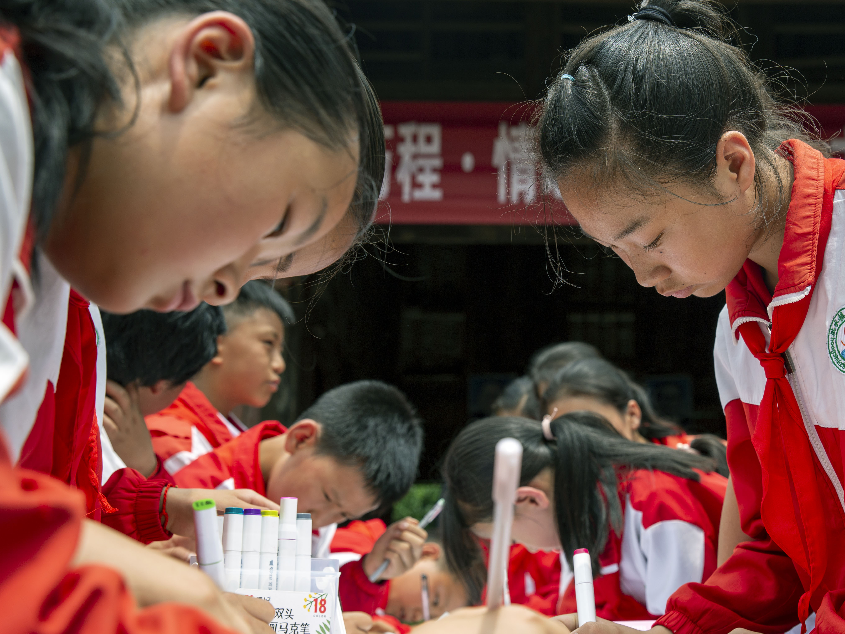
Before the grasp: does the set of colored markers fit within a 4 cm grip aperture? Yes or no? -> no
closer to camera: the white pen at (502, 517) or the marker pen with red cap at (586, 611)? Reply in plain English. -> The white pen, by the look of it.
Can you tell how far the set of colored markers is from the camera? Reply in plain English. -> Somewhere near 104.2 cm.
